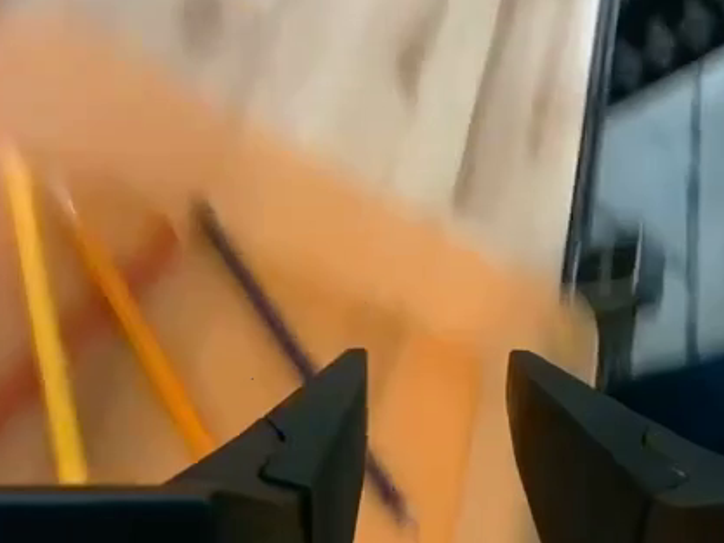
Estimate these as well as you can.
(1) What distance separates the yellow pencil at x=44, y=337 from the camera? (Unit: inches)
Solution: approximately 7.7 in
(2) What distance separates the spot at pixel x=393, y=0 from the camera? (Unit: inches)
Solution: approximately 13.2 in
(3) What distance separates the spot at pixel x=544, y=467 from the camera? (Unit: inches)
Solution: approximately 3.3 in
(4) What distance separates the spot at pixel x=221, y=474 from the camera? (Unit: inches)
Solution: approximately 2.4 in
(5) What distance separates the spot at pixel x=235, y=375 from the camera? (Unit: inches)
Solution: approximately 9.0 in
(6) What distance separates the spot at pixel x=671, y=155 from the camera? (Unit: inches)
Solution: approximately 86.6 in
